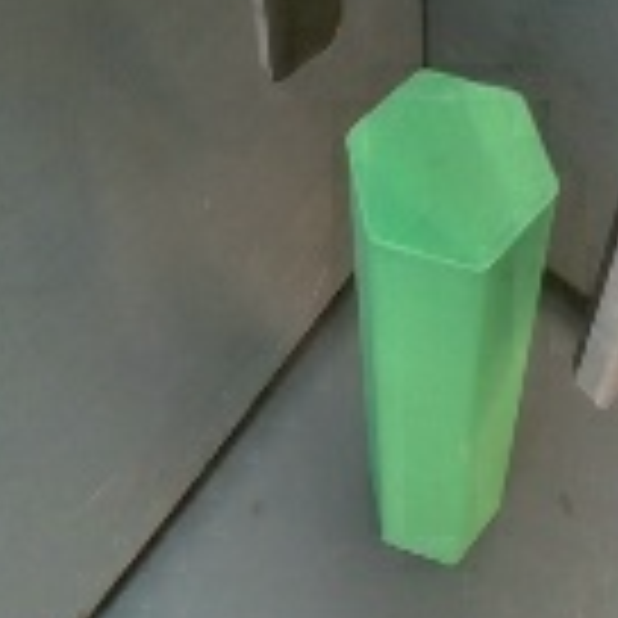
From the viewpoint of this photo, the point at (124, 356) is 203 mm away.
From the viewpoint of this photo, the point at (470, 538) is 195 mm away.
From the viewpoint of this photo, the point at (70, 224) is 196 mm away.
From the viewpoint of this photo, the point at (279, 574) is 205 mm away.
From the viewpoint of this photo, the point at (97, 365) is 200 mm away.
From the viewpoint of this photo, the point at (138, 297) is 205 mm away.
